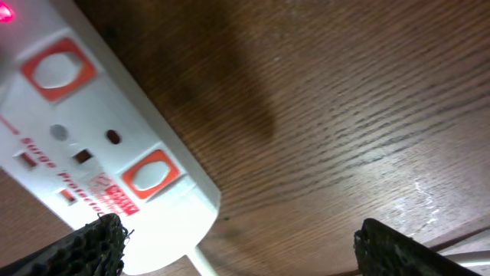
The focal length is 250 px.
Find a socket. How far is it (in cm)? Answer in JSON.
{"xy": [100, 131], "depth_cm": 10.2}
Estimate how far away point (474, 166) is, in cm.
13.8
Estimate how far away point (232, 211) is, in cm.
15.1
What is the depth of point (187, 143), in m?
0.132
